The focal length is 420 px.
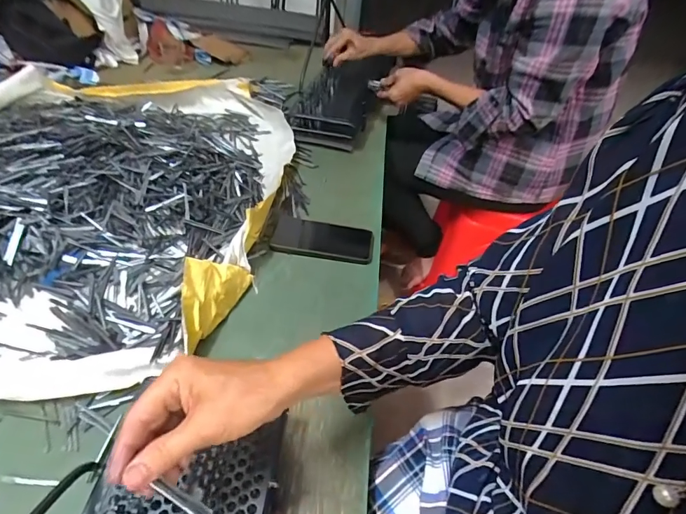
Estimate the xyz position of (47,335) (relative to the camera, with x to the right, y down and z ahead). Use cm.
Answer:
(-37.3, 9.8, 51.2)

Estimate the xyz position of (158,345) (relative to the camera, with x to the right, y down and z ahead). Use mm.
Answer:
(-230, 110, 508)

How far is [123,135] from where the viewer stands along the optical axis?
716 millimetres

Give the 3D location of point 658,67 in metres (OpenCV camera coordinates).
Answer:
(0.624, -0.376, 0.841)

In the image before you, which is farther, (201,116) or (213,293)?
(201,116)

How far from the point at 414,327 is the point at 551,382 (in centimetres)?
11.4

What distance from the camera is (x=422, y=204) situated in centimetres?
127.4

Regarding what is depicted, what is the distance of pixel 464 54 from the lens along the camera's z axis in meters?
1.099

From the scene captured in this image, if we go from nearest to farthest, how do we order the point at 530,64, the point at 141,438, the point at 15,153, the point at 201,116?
1. the point at 141,438
2. the point at 15,153
3. the point at 530,64
4. the point at 201,116

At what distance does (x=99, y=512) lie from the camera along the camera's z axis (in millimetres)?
330

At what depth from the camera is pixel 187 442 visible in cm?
28.2

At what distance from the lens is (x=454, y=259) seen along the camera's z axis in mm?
1155

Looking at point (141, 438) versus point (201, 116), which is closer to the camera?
point (141, 438)

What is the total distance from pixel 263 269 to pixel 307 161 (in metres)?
0.336

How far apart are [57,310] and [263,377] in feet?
1.306

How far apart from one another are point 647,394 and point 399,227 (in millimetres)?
1148

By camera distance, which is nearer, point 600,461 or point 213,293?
point 600,461

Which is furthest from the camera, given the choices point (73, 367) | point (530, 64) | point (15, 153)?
point (530, 64)

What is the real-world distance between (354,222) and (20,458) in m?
0.538

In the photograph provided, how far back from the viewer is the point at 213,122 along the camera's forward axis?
95.1 cm

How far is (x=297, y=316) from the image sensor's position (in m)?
0.583

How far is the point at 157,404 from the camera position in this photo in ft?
0.949

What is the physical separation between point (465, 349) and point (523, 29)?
0.669 metres
